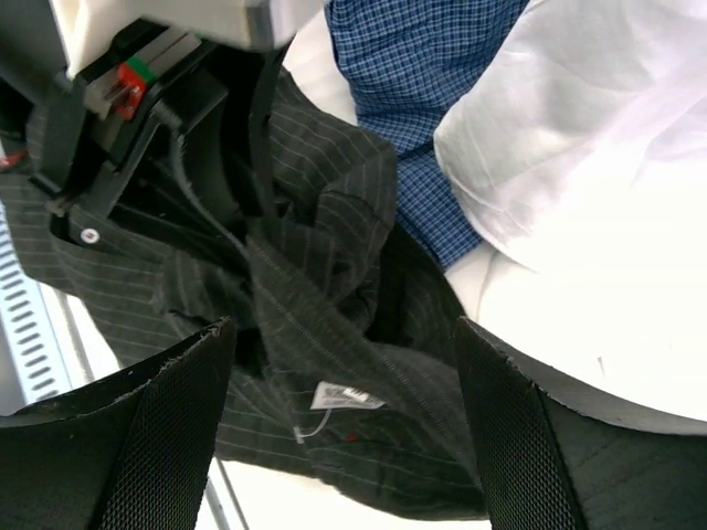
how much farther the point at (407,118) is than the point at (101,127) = 0.287 m
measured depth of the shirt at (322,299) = 0.179 m
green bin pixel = green bin not found
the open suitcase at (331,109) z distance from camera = no open suitcase in view
